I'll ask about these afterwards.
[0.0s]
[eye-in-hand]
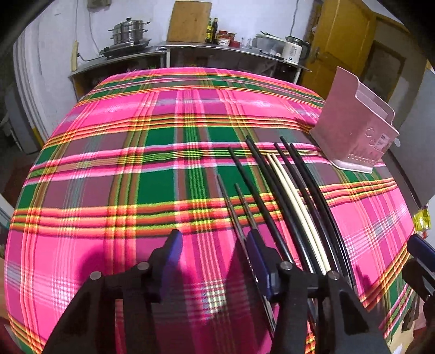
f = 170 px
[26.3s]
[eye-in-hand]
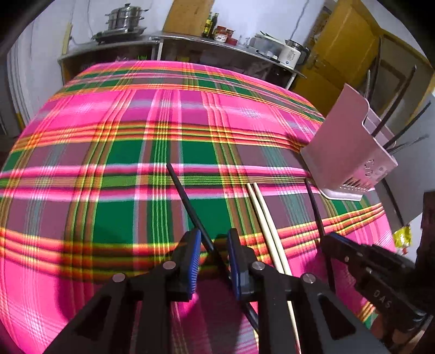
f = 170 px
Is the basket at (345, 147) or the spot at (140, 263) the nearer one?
The spot at (140, 263).

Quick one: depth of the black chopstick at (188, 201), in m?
~0.142 metres.

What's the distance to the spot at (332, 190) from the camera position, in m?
~0.194 metres.

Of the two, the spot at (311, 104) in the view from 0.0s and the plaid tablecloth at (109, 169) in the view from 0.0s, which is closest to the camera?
The plaid tablecloth at (109, 169) in the view from 0.0s.

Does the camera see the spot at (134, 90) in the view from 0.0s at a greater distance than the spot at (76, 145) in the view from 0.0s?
Yep.

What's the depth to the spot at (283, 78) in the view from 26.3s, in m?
~1.156 metres.

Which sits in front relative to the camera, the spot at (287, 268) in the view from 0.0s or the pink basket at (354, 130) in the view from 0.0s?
The spot at (287, 268) in the view from 0.0s.

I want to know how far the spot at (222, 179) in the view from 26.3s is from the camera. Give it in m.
~0.165 metres.

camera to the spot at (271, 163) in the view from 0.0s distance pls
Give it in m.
~0.183 metres.

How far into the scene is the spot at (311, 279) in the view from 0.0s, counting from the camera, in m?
~0.067 metres.

